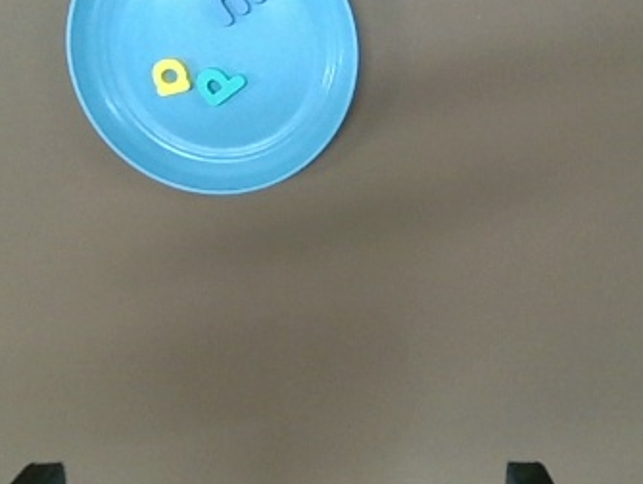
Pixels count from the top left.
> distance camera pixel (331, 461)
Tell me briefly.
Depth: 64.2 cm.
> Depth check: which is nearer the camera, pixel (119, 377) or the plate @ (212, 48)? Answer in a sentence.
The plate @ (212, 48) is in front.
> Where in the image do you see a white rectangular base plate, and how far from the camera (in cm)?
I don't see a white rectangular base plate.
